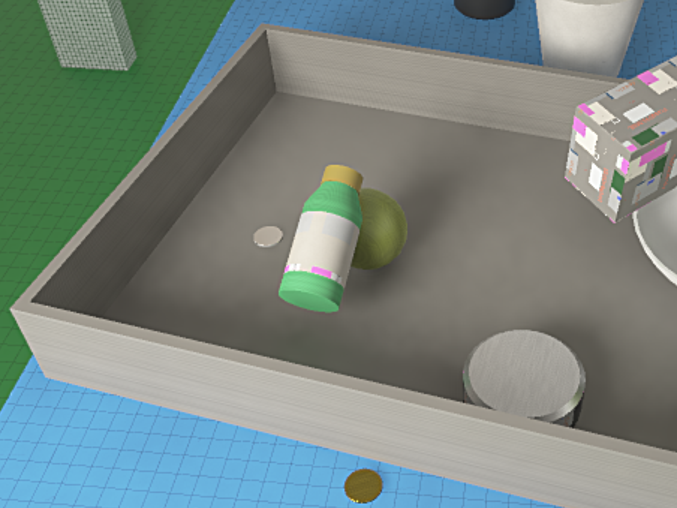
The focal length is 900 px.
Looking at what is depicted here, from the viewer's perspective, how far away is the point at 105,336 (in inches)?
24.73

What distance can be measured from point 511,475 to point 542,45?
1.678ft

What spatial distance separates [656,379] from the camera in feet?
2.073

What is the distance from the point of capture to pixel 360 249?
706 mm

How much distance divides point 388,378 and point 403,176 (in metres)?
0.237

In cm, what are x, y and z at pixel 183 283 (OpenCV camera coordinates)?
(-12.5, 2.5, 75.3)

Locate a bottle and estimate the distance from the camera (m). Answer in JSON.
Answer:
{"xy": [324, 243], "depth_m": 0.652}

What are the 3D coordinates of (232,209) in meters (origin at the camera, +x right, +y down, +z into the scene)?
(-0.093, -0.040, 0.817)

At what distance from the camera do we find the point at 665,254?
70.8 cm

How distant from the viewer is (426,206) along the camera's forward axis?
0.796 meters

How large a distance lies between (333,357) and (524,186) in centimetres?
25.4

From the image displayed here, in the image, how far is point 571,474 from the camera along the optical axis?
54.2cm

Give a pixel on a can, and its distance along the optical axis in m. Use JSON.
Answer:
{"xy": [526, 376], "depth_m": 0.604}

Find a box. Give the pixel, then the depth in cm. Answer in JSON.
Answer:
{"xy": [653, 132], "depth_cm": 64.4}

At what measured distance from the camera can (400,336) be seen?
0.688 meters

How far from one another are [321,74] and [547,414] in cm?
46.4

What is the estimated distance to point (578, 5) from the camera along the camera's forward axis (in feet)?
2.740
